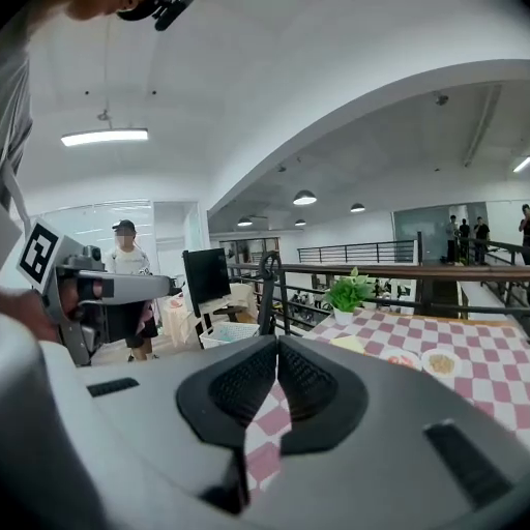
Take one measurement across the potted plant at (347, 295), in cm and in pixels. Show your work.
Real size ≈ 14.9 cm
Opposite edges: (332, 285), (359, 304)
Size in the image = √((359 - 332)² + (304 - 285)²) = 33 px
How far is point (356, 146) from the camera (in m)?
3.10
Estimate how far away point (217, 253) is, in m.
1.43
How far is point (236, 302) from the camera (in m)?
1.38
